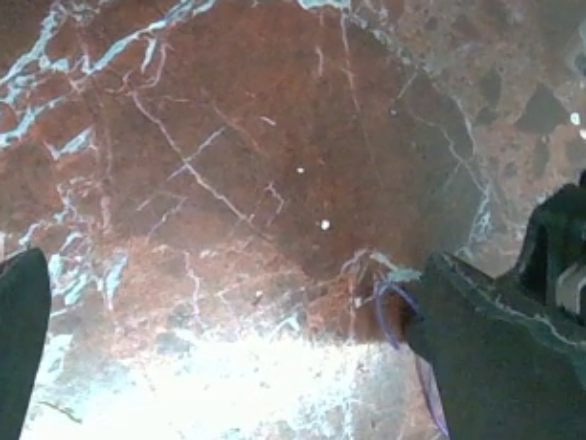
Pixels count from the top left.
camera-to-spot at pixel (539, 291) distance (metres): 0.235
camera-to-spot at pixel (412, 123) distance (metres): 0.315
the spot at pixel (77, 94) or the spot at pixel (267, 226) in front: spot at pixel (77, 94)
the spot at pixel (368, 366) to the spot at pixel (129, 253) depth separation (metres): 0.055
